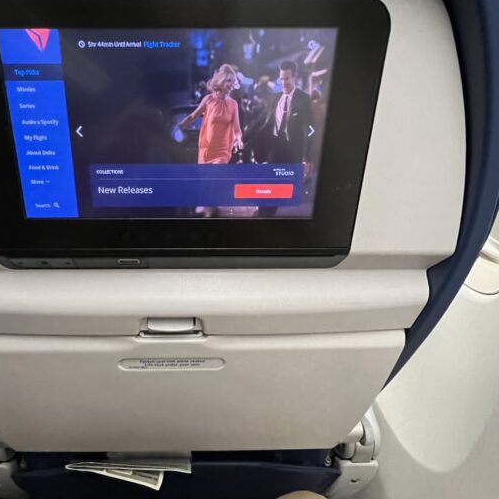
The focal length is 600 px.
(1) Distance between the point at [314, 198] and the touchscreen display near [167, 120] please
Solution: About 12.9 centimeters
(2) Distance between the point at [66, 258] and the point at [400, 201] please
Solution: About 26.9 centimeters
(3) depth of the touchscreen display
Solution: About 43.5 centimeters
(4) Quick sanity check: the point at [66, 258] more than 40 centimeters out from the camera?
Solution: Yes
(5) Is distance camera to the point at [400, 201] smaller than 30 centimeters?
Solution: No
